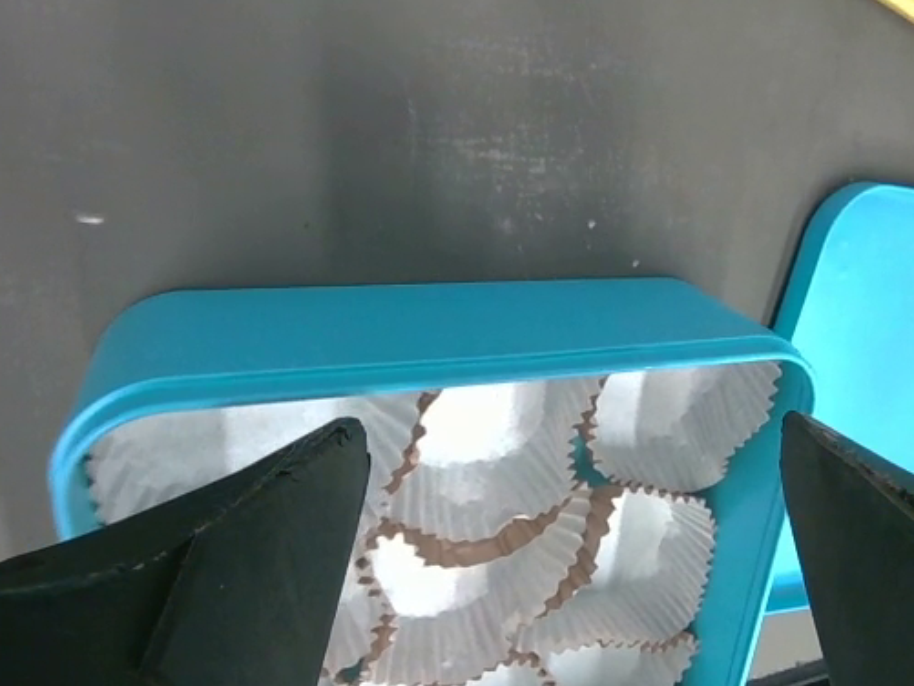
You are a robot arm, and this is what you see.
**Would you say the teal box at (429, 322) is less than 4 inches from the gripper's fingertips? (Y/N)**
Y

